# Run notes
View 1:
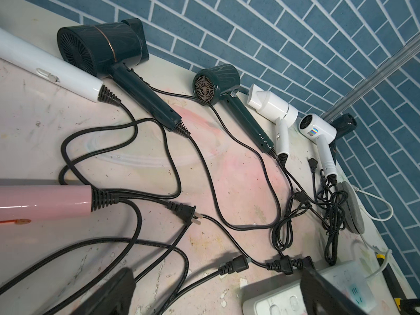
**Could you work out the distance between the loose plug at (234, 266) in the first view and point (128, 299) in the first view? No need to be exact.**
178 millimetres

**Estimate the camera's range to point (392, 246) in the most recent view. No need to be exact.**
545 millimetres

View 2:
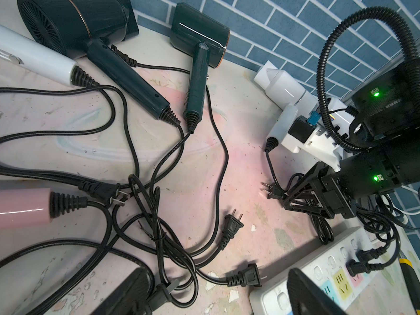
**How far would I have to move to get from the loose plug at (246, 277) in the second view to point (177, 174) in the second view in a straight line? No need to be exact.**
161 millimetres

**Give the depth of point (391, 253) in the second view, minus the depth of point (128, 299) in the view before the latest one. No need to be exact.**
314 millimetres

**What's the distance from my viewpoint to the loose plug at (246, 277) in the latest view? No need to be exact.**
223 millimetres

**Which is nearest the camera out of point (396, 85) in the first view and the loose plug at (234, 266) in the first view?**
the loose plug at (234, 266) in the first view

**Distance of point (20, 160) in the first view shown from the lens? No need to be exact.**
205 millimetres

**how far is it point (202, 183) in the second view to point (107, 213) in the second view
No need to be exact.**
127 millimetres

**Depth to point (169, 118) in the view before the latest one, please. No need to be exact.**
310 millimetres

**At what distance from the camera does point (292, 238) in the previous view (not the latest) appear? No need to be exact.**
326 millimetres

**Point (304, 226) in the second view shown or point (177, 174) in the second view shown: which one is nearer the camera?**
point (177, 174) in the second view shown

